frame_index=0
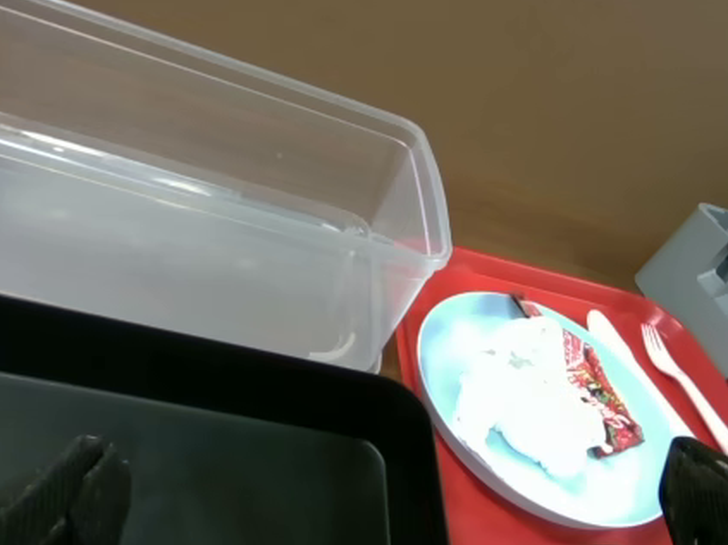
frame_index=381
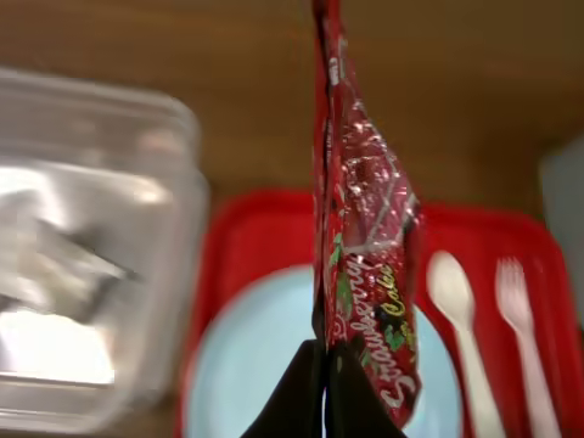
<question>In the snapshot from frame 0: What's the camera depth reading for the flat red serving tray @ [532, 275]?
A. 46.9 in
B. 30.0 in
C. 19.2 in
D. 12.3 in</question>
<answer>C</answer>
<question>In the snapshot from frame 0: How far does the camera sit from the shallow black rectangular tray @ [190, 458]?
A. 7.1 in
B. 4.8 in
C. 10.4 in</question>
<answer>C</answer>
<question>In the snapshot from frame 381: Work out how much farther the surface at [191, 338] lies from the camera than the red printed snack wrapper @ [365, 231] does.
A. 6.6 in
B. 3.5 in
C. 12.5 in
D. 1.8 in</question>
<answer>A</answer>
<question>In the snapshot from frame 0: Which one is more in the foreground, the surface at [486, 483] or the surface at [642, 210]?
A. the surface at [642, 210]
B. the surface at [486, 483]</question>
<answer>B</answer>
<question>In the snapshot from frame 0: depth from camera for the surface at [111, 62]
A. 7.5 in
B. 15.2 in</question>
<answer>B</answer>
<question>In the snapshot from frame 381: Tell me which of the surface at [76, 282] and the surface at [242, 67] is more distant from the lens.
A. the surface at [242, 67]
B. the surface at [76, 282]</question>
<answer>A</answer>
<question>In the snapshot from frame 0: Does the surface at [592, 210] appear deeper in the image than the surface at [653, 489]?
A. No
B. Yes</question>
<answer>B</answer>
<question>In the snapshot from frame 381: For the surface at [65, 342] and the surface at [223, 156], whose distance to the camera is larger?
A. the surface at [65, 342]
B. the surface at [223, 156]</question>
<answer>B</answer>
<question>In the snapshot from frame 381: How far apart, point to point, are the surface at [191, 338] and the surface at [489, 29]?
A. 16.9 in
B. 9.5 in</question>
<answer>A</answer>
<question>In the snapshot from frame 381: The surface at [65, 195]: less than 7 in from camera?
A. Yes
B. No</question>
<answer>B</answer>
